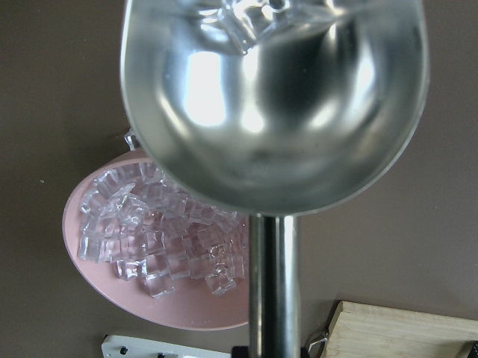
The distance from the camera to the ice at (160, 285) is 36 cm.
